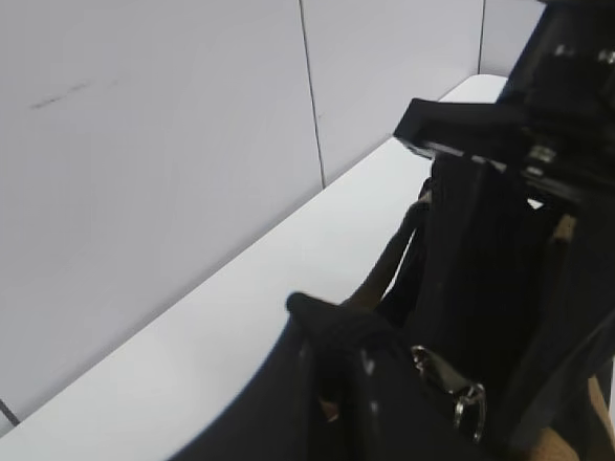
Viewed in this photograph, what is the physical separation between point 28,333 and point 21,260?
0.06 meters

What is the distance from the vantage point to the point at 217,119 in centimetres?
46.0

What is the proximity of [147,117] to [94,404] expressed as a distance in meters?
0.22

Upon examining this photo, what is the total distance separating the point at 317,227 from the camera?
526 millimetres

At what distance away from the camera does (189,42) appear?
412 millimetres

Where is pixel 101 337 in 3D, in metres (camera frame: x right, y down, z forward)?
(-0.175, 0.091, 0.447)

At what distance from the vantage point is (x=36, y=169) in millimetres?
363

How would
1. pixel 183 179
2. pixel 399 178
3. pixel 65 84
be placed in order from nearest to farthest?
pixel 65 84 → pixel 183 179 → pixel 399 178

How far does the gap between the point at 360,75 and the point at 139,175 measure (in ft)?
0.95

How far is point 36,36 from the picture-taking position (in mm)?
333

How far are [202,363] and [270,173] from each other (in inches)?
8.16

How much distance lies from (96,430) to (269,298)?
16.5 centimetres

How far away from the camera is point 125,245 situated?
43.8 centimetres

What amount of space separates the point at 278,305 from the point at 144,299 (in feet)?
0.40

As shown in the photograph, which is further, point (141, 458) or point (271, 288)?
point (271, 288)

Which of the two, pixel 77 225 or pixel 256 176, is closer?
pixel 77 225

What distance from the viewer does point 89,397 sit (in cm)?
40.6

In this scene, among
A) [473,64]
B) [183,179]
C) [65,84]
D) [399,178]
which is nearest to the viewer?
[65,84]

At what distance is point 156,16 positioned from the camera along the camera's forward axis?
0.39 meters

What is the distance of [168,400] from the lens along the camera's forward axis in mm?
395

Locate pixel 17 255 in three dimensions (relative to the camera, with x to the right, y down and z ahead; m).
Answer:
(-0.206, 0.017, 0.376)

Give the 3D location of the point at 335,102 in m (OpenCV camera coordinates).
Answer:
(0.032, -0.144, 0.570)

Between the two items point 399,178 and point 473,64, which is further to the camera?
point 473,64
